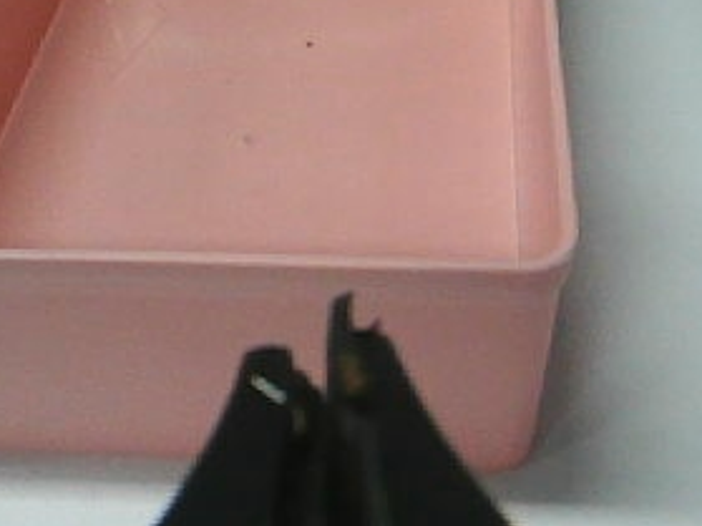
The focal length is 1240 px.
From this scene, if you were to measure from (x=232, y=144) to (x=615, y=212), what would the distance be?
0.506 ft

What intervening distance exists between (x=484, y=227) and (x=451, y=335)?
13.2 centimetres

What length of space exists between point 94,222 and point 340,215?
96 mm

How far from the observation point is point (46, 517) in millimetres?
396

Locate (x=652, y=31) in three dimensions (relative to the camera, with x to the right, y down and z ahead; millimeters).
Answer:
(134, -103, 548)

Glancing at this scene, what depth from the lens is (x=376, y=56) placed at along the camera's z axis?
0.54 m

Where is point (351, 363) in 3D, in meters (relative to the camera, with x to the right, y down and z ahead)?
(0.000, 0.009, 0.111)

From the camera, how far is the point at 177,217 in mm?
478

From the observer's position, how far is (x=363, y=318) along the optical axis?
0.34m

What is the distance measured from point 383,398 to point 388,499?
15 millimetres

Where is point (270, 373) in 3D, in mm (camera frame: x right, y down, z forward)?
(-7, 10, 110)

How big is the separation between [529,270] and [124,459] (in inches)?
6.28

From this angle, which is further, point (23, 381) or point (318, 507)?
point (23, 381)

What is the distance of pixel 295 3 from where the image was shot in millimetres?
574

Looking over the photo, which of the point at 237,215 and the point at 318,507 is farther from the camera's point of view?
the point at 237,215

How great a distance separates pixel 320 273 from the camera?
0.33 meters

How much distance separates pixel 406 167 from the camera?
1.612ft

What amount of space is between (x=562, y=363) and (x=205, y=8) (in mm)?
255

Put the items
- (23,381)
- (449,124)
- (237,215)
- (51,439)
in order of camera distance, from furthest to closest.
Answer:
(449,124)
(237,215)
(51,439)
(23,381)

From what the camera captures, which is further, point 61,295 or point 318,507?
point 61,295

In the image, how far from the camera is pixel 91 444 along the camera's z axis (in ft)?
1.31

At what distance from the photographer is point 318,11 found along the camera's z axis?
0.57m

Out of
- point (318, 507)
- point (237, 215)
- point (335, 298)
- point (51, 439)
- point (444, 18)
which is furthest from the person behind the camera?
point (444, 18)
